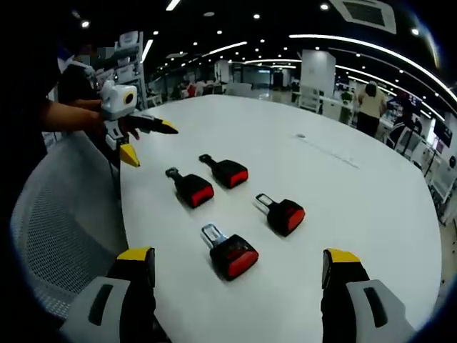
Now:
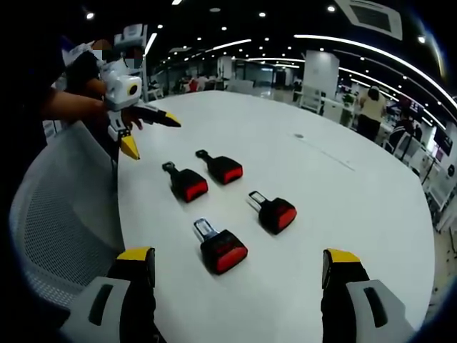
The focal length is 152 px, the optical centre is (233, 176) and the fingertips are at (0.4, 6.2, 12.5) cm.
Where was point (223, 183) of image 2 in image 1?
[229, 187]
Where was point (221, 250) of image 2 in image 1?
[232, 255]
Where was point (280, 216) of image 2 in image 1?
[289, 218]
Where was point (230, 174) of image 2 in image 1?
[236, 178]
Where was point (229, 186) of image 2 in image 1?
[235, 189]
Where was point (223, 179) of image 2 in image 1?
[228, 183]
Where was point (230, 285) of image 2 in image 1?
[241, 290]
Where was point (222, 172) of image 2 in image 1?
[227, 176]
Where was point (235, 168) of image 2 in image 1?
[240, 172]
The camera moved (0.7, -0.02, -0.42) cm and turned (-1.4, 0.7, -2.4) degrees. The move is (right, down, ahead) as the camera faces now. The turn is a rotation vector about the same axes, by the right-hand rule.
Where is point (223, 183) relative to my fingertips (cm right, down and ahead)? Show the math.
In image 1: (229, 187)
Lens distortion: small
Corrected for the turn = (229, 187) rotated by (1.4, -0.7, 2.4) degrees = (227, 183)
Shift in x = 227 - 223 = 4 px, too small to triangulate
Estimated depth ≈ 30.5 cm
Right of the camera = (x - centre x) · depth / focal length = (223 - 233) · 30.5 / 152 = -2.0 cm
Down from the camera = (y - centre y) · depth / focal length = (183 - 176) · 30.5 / 152 = 1.4 cm
Offset = (right, down, depth) - fingertips = (-2.0, 1.4, 30.5) - (0.4, 6.2, 12.5) = (-2.4, -4.8, 18.0) cm
Between the fingers? no
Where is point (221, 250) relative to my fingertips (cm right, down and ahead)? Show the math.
In image 1: (232, 255)
Lens distortion: small
Corrected for the turn = (232, 255) rotated by (1.4, -0.7, 2.4) degrees = (227, 250)
Shift in x = 227 - 221 = 6 px, too small to triangulate
Estimated depth ≈ 17.2 cm
Right of the camera ≈ -1.4 cm
Down from the camera ≈ 9.1 cm
Offset = (right, down, depth) - fingertips = (-1.4, 9.1, 17.2) - (0.4, 6.2, 12.5) = (-1.8, 2.9, 4.7) cm
Between the fingers? no
